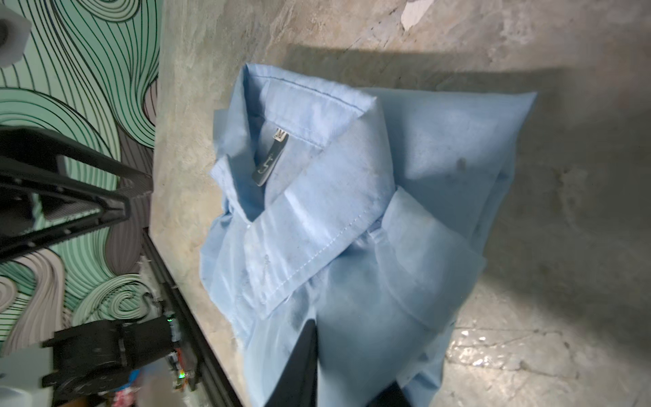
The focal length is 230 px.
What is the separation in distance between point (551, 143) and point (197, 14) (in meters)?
0.453

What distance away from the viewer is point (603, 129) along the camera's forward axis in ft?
0.296

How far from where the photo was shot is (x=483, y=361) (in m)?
0.118

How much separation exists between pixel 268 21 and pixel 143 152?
0.509 m

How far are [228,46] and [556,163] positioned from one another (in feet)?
1.102

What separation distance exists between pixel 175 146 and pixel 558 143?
508mm

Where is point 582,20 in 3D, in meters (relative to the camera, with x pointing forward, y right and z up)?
(0.093, 0.101, 0.069)

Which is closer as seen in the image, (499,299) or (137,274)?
(499,299)

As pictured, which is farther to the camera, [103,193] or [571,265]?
[103,193]

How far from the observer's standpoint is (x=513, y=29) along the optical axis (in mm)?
107

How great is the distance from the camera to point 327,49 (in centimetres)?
18.0

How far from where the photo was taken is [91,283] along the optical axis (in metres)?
0.558

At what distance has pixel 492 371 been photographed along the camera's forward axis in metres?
0.116

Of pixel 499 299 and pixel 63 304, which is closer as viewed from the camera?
pixel 499 299

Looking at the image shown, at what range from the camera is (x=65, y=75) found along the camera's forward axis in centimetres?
42.9

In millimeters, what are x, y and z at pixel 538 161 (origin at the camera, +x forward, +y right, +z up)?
(103, 92, 16)

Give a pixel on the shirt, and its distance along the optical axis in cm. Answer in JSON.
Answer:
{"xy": [352, 211], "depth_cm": 10.0}

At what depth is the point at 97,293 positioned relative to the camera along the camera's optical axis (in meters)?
0.574
